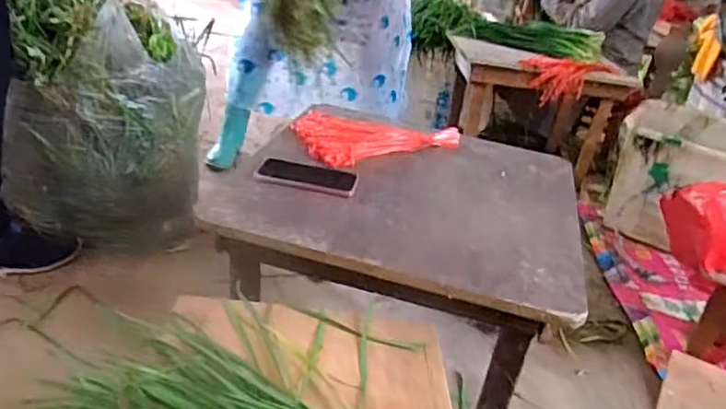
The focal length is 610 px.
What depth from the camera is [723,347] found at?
4.377 ft

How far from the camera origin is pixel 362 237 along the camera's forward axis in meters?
0.891

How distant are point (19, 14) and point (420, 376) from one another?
1.161 metres

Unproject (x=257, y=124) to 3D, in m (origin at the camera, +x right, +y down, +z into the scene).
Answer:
(-0.398, -0.301, 2.321)

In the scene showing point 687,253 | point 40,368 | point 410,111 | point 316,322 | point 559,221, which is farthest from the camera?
point 410,111

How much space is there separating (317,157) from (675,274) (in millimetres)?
1143

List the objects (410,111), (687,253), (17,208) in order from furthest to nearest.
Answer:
(410,111)
(17,208)
(687,253)

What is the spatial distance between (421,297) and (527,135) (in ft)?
5.616

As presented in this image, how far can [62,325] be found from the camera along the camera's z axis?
4.056ft

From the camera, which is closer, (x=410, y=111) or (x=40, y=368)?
(x=40, y=368)

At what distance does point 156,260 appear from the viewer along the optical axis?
148.9 cm

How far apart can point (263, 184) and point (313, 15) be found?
0.689m

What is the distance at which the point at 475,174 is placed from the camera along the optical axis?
3.795 ft

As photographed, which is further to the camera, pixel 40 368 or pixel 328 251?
pixel 40 368

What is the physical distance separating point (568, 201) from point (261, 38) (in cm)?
116.3

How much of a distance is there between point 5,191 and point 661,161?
1.720 m

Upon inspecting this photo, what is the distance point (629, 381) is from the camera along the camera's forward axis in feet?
4.316

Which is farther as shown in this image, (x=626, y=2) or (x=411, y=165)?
(x=626, y=2)

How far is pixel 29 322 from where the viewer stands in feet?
4.063

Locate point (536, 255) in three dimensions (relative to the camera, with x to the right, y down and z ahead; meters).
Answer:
(0.257, 0.076, 0.910)

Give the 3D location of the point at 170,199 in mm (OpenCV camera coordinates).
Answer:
(-482, -13, 1541)

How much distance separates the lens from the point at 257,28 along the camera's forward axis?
1.891m

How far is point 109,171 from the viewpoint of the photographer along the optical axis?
4.592 ft
